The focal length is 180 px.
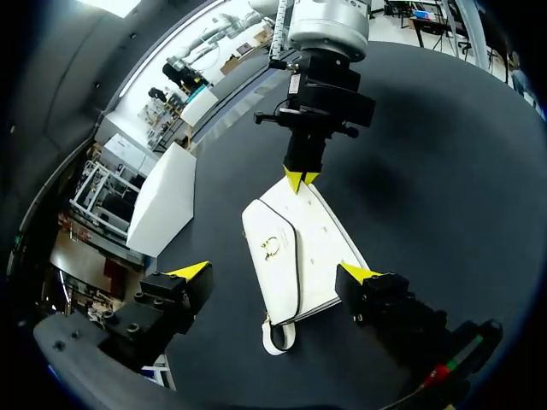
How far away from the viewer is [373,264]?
205 millimetres

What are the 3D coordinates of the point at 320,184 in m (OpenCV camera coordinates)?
(0.085, -0.036, 0.319)

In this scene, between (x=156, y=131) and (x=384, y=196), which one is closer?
(x=384, y=196)

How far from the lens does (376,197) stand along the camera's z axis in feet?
0.799

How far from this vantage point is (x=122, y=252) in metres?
2.388

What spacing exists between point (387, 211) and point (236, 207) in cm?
32.8

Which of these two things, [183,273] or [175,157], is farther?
[175,157]

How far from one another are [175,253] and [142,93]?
4998 millimetres

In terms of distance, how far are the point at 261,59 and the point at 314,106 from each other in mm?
1861

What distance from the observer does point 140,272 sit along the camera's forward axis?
9.021 feet

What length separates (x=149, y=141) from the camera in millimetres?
3998

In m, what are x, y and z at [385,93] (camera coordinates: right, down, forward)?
(0.273, -0.268, 0.315)

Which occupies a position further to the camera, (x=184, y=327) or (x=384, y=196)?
(x=384, y=196)

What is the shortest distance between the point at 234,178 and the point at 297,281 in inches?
14.36

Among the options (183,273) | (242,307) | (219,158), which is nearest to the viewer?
(183,273)

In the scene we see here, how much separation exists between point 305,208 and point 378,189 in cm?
12.3

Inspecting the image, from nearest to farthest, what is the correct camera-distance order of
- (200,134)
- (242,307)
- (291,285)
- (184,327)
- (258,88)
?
(184,327)
(291,285)
(242,307)
(258,88)
(200,134)

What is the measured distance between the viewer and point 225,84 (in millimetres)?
1669

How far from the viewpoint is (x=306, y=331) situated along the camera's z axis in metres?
0.208

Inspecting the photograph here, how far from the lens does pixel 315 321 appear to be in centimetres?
21.0

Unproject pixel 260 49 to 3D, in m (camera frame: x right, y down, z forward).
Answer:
(-0.340, -4.011, 3.445)

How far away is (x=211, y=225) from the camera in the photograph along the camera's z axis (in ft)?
1.503

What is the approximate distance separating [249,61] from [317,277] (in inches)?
95.10
